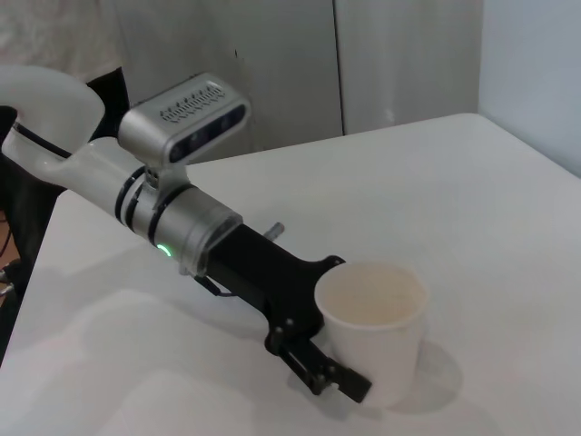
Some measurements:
Between the surface at column 315, row 34 and the surface at column 27, row 411, the one closer to the camera is the surface at column 27, row 411.
The depth gap between the surface at column 294, row 343 and the farther surface at column 42, row 377 is 83 millimeters.
The camera sees the surface at column 158, row 208 at a depth of 404 millimeters.
The camera sees the surface at column 267, row 65 at a depth of 1948 millimeters.
Straight-line distance, the surface at column 42, row 377 to the surface at column 158, row 208: 177 millimeters.
Seen from the camera, the surface at column 536, row 385 lies at a depth of 398 millimeters.
